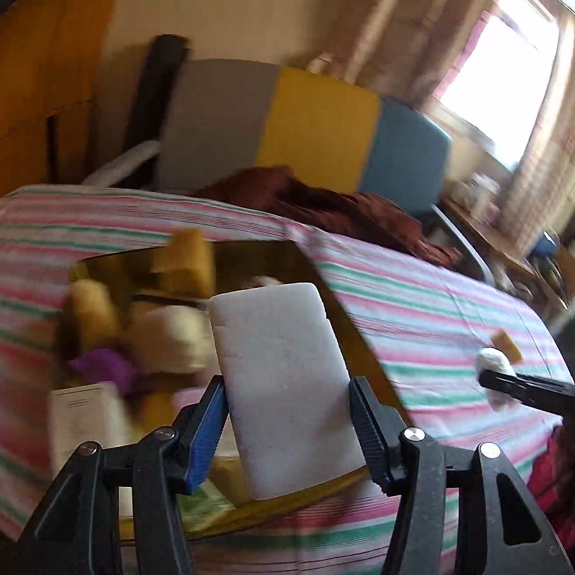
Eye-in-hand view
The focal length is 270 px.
Give me the direct distance from the maroon cloth seen at [369, 218] to the white block seen at [280, 359]. Tell me briefly.
Best guess: 22.3 inches.
What's the distance to the white block seen at [280, 359] from the camera position? Tell me briefly.
That's 4.7 inches.
I'm wondering whether the white block seen at [280, 359] is less wide than 5 inches. Write 1 for yes and 0 for no.
1
